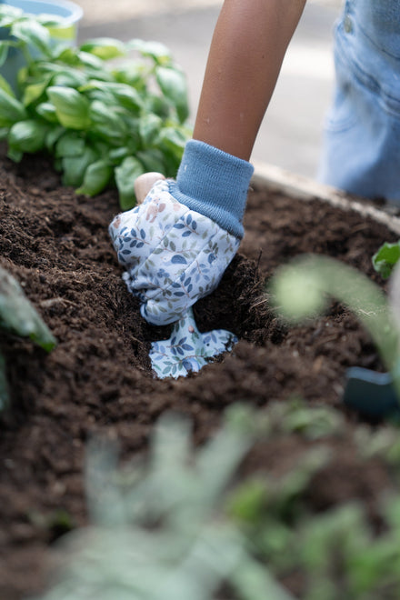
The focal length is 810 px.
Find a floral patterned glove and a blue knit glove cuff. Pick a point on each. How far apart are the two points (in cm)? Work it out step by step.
Floral patterned glove: pixel (182, 233), depth ≈ 56.7 cm
Blue knit glove cuff: pixel (214, 185), depth ≈ 57.5 cm
Gap across the image ≈ 4.1 cm
Depth gap = 57.5 − 56.7 = 0.8 cm
Straight-line distance = √(gap across the image² + depth gap²) = √(4.1² + 0.8²) = 4.2 cm
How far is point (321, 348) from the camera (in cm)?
49.7
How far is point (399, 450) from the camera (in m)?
0.413
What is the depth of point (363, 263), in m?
0.681
